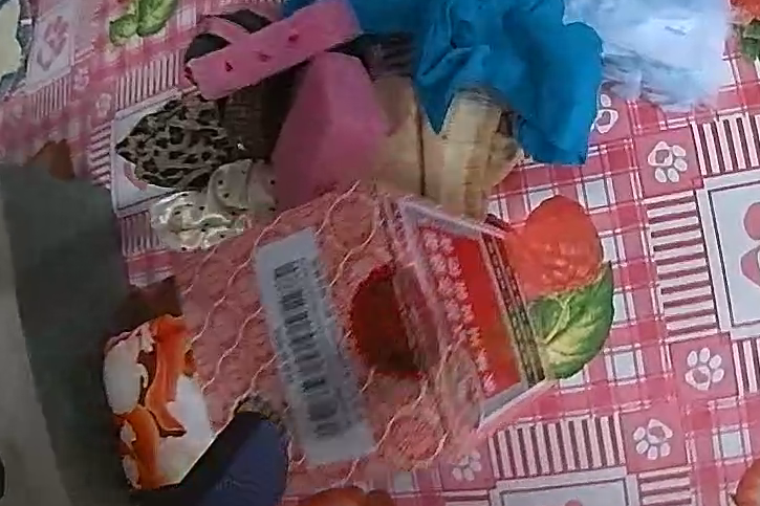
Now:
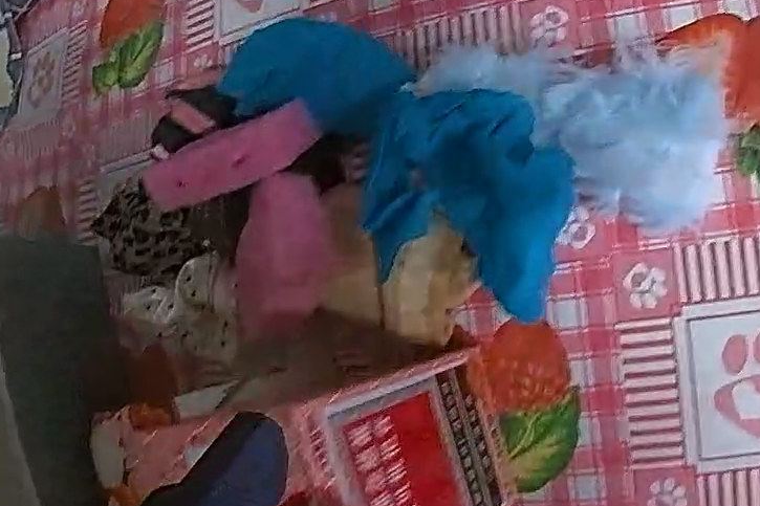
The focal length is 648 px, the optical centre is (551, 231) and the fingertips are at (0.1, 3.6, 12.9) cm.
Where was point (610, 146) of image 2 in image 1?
[634, 24]
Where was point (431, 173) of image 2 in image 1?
[482, 34]
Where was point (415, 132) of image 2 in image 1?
[466, 0]
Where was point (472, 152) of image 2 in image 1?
[514, 25]
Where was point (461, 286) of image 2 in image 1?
[497, 166]
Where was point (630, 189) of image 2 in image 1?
[651, 68]
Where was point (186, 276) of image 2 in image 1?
[217, 180]
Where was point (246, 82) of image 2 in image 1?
out of view
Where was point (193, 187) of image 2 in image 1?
[243, 69]
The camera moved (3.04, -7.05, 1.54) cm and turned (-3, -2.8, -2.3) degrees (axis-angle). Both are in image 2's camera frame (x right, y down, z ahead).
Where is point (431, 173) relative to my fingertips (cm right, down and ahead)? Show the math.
Same point in image 1: (482, 34)
Lens distortion: small
Corrected for the turn = (482, 34) rotated by (3, 2.8, 2.3) degrees = (522, -5)
Shift in y = -5 - 173 = -178 px
Pixels from centre = -5 - 231 = -236 px
Depth = (focal length * move down - pixels from centre * move ahead) / shift = (648 * (-7.05) - (-236) * 1.54) / (-178) = (-4568.4 - (-363.44)) / (-178) = -4204.96 / (-178) = 23.6 cm
Right of the camera = (x - centre x) * depth / focal length = (431 - 551) * 23.6 / 648 = -4.4 cm
Down from the camera = (y - centre y) * depth / focal length = (173 - 231) * 23.6 / 648 = -2.1 cm
From the fingertips = (right, down, depth) - fingertips = (-4.4, -2.1, 23.6) - (0.1, 3.6, 12.9) = (-4.5, -5.7, 10.7) cm
Is that point where the fingertips would close? no
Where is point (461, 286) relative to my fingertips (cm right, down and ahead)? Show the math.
Same point in image 1: (497, 166)
Lens distortion: small
Corrected for the turn = (497, 166) rotated by (3, 2.8, 2.3) degrees = (532, 130)
Shift in y = 130 - 286 = -156 px
Pixels from centre = 130 - 231 = -101 px
Depth = (focal length * move down - pixels from centre * move ahead) / shift = (648 * (-7.05) - (-101) * 1.54) / (-156) = (-4568.4 - (-155.54)) / (-156) = -4412.86 / (-156) = 28.3 cm
Right of the camera = (x - centre x) * depth / focal length = (461 - 551) * 28.3 / 648 = -3.9 cm
Down from the camera = (y - centre y) * depth / focal length = (286 - 231) * 28.3 / 648 = 2.4 cm
From the fingertips = (right, down, depth) - fingertips = (-3.9, 2.4, 28.3) - (0.1, 3.6, 12.9) = (-4.0, -1.2, 15.4) cm
Is that point where the fingertips would close? no
